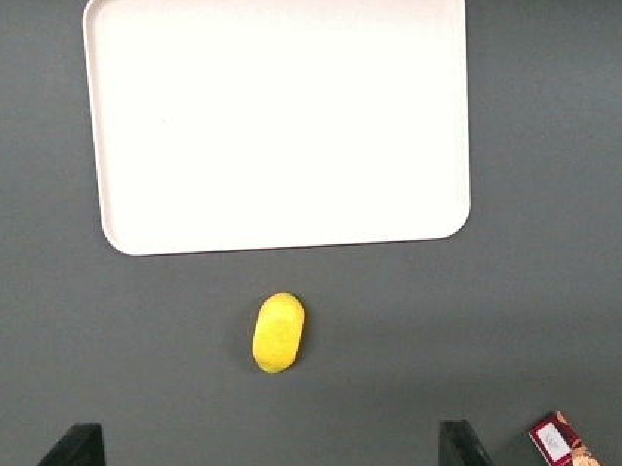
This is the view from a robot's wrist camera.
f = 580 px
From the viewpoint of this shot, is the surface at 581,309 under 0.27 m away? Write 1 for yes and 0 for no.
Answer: 0
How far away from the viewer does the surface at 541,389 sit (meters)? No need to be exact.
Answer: Somewhere near 0.61 m.
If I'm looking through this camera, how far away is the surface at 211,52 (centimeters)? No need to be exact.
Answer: I'd estimate 58 cm.
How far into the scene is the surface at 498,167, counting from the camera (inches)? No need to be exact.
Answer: 23 in or so.
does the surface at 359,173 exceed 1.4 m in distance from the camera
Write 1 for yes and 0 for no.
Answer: 0
